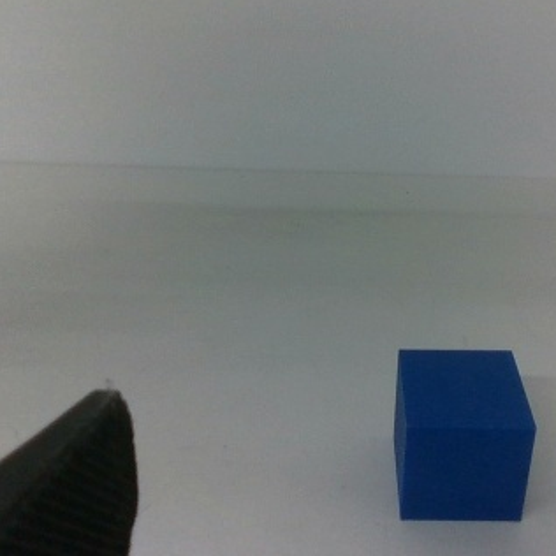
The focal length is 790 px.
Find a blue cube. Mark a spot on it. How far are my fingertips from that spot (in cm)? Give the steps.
Where the fingertips would meet: at (373, 457), depth ≈ 11.9 cm
Blue cube: at (465, 433), depth ≈ 30.4 cm
Forward = object depth - fingertip depth = 30.4 - 11.9 = 18.5 cm
Right of the fingertips ≈ 4.6 cm
Down from the fingertips ≈ 4.1 cm
Straight-line distance = sqrt(forward^2 + right^2 + down^2) = sqrt(18.5^2 + 4.6^2 + 4.1^2) = 19.5 cm
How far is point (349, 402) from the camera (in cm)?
39.6
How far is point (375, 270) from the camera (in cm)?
51.2
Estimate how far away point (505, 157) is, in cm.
63.5
